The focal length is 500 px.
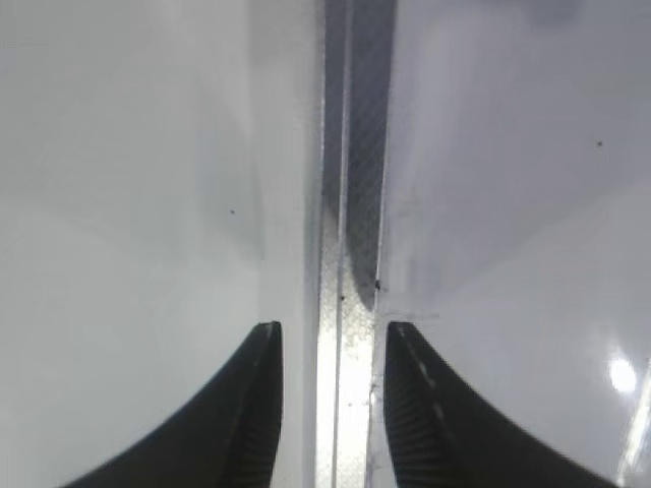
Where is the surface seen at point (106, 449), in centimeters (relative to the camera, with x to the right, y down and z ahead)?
(-6.8, 6.9, 15.6)

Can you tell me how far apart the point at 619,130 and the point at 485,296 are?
0.179 feet

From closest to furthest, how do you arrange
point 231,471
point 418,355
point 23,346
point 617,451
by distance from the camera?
point 231,471, point 418,355, point 23,346, point 617,451

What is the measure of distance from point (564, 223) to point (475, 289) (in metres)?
0.029

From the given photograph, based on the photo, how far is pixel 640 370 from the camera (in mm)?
156

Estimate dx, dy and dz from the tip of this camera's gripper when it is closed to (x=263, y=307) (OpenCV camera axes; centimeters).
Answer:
(-2.0, -1.3, 2.1)

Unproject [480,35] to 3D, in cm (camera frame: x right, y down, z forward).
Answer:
(3.5, -4.4, 11.5)

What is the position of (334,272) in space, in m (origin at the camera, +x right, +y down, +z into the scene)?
(0.002, 0.013, 0.137)

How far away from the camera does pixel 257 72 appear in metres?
0.117

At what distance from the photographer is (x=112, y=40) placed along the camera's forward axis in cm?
11.2

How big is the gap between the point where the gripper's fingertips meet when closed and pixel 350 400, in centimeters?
3.7

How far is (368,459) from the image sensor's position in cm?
16.2

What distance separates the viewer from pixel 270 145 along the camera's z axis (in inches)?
4.87

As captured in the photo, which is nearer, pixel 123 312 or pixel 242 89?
pixel 242 89

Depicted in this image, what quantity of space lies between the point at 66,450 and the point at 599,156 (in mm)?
175

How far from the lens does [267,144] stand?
0.124m

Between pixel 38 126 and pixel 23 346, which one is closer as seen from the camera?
pixel 38 126

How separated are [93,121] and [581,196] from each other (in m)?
0.124

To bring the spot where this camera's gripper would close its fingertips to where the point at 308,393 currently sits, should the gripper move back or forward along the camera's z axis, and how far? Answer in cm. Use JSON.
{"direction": "forward", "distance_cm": 3.3}

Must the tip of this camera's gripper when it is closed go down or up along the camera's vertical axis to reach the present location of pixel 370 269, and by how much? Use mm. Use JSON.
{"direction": "up", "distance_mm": 24}

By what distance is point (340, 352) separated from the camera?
0.146 meters

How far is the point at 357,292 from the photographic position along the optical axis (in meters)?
0.139

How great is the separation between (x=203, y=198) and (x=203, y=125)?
1.9 cm

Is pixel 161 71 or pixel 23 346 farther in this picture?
pixel 23 346

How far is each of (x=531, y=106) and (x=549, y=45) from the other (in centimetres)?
1.4

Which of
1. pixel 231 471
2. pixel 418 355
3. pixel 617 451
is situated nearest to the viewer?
pixel 231 471

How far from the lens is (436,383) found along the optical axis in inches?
3.48
